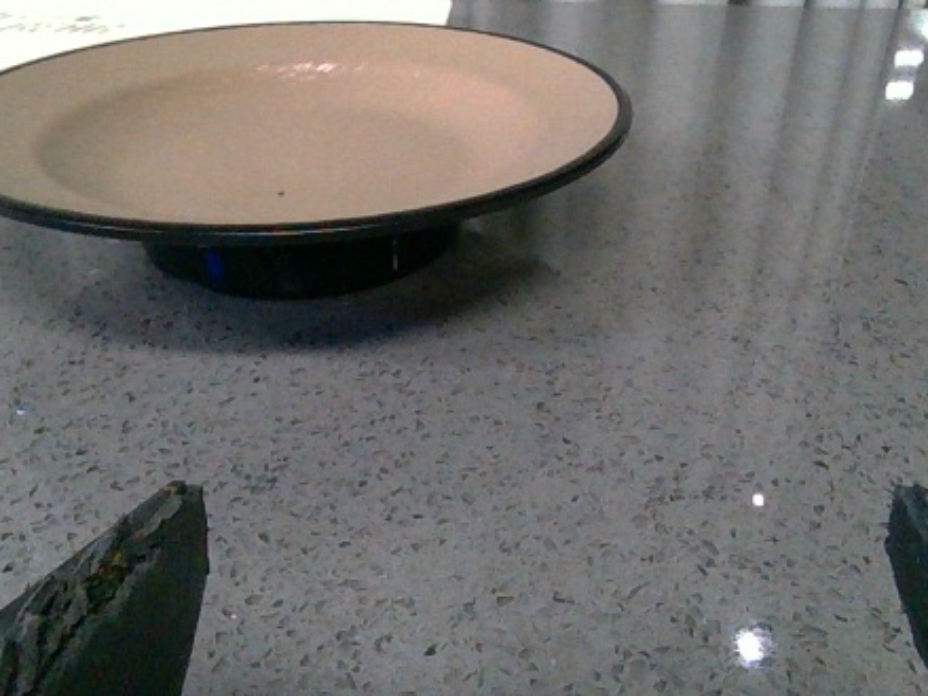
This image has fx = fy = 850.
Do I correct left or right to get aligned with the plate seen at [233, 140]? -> left
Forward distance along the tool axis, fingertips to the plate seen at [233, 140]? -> about 9.5 inches
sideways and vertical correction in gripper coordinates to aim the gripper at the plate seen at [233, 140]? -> left by 3.8 inches; down by 1.3 inches
